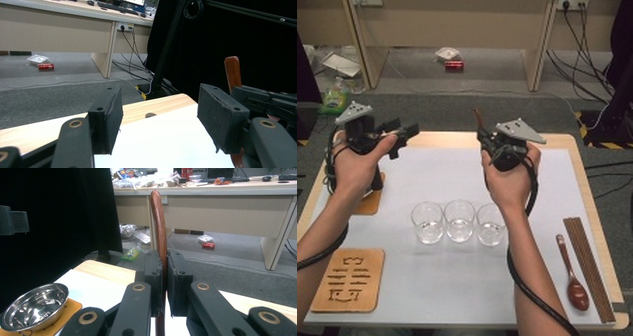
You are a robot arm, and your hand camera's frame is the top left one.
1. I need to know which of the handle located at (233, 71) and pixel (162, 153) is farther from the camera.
Pixel (162, 153).
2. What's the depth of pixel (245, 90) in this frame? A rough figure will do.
19 centimetres.
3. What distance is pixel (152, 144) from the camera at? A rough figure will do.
39 centimetres.
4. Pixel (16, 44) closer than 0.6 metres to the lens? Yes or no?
No.
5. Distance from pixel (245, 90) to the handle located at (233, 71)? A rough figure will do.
3 centimetres.
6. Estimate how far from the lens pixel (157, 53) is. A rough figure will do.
167 centimetres.
